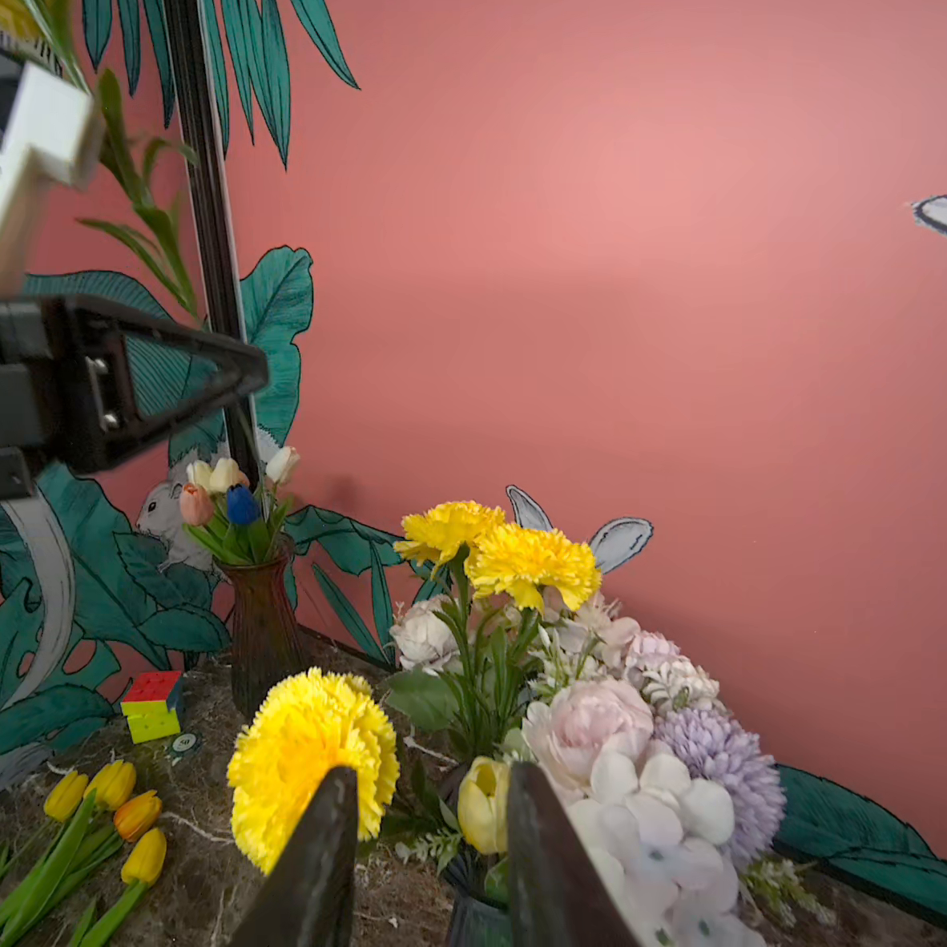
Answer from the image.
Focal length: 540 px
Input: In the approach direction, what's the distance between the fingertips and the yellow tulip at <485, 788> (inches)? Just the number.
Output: 3.7
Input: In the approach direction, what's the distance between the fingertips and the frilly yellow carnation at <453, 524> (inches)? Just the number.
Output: 8.7
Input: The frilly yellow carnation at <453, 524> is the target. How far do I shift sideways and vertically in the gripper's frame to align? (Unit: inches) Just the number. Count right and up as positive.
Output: (0.5, -3.2)
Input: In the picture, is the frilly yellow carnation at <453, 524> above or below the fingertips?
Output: above
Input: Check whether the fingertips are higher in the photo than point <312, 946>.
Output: yes
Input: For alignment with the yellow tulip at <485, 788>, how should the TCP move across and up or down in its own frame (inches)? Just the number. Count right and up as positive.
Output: (1.0, -5.3)
